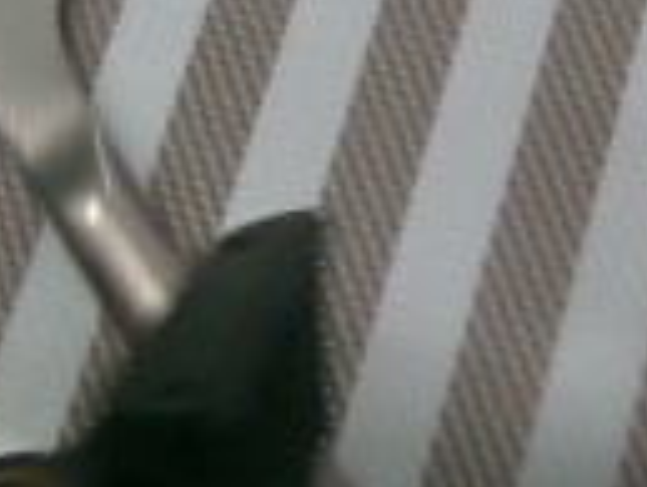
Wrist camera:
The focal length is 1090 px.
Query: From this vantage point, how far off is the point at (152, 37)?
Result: about 15.1 centimeters
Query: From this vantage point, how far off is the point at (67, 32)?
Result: about 15.4 centimeters
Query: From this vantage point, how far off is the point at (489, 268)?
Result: about 13.6 centimeters
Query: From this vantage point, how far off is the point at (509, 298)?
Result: about 13.4 centimeters
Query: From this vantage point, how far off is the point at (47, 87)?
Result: about 15.2 centimeters
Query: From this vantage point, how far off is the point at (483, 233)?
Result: about 13.7 centimeters
